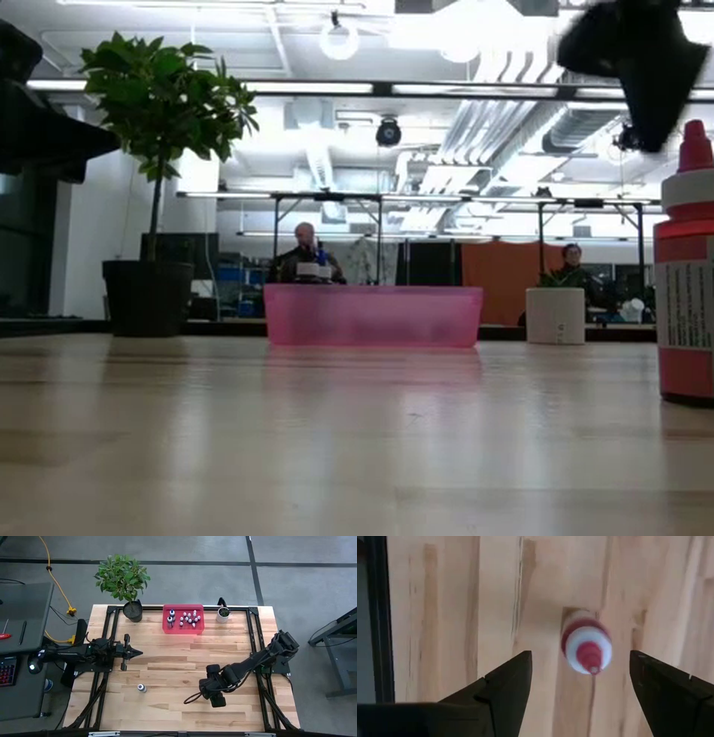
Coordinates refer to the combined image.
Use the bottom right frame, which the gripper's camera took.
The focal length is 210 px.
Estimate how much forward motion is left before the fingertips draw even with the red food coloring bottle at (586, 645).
It's 0.8 centimetres.
